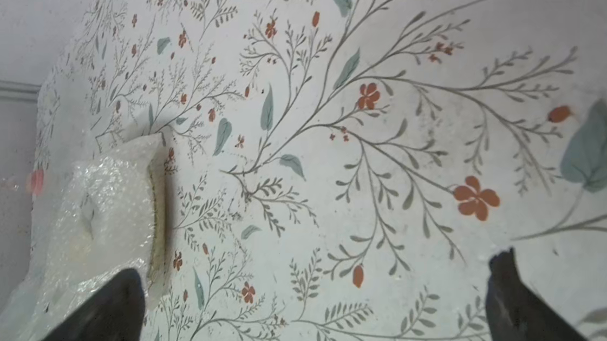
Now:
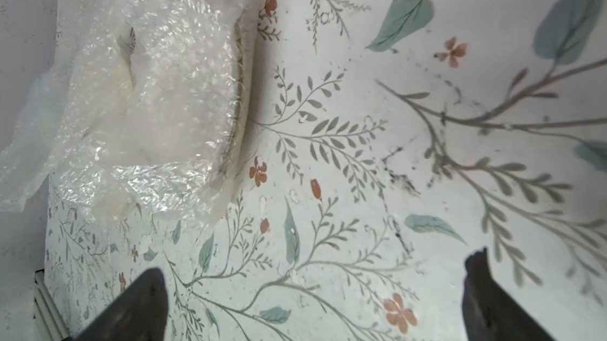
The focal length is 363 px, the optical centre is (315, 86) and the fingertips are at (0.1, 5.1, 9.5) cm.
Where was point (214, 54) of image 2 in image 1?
[137, 191]
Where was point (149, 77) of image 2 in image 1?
[102, 225]
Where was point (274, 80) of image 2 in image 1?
[178, 196]
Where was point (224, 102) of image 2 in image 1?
[147, 218]
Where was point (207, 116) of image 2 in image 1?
[138, 231]
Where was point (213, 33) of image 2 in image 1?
[135, 178]
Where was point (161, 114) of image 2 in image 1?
[111, 244]
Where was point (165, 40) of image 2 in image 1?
[109, 195]
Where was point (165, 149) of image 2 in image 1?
[114, 263]
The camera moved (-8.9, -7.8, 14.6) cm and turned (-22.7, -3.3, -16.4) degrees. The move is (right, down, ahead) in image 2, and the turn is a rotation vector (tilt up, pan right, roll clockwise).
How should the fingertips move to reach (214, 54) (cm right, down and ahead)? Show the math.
In image 1: (137, 191)
Lens distortion: small, but non-square pixels can throw off triangulation
Estimated depth ≈ 20.4 cm
Right of the camera = (x − centre x) × depth / focal length = (214 − 315) × 20.4 / 363 = -5.7 cm
Down from the camera = (y − centre y) × depth / focal length = (54 − 86) × 20.4 / 363 = -1.8 cm
From the fingertips = (right, down, depth) − fingertips = (-5.7, -1.8, 20.4) − (0.1, 5.1, 9.5) = (-5.8, -6.9, 10.9) cm
Between the fingers? no
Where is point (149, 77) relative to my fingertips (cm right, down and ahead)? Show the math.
In image 1: (102, 225)
Lens distortion: small, but non-square pixels can throw off triangulation
Estimated depth ≈ 24.1 cm
Right of the camera = (x − centre x) × depth / focal length = (149 − 315) × 24.1 / 363 = -11.0 cm
Down from the camera = (y − centre y) × depth / focal length = (77 − 86) × 24.1 / 363 = -0.6 cm
From the fingertips = (right, down, depth) − fingertips = (-11.0, -0.6, 24.1) − (0.1, 5.1, 9.5) = (-11.1, -5.7, 14.6) cm
Between the fingers? no
